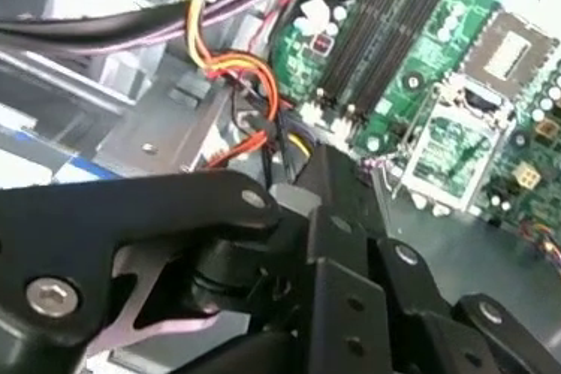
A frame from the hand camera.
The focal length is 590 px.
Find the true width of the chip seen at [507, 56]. Around 3.9 centimeters.
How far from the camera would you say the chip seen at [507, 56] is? Around 32.7 centimeters.
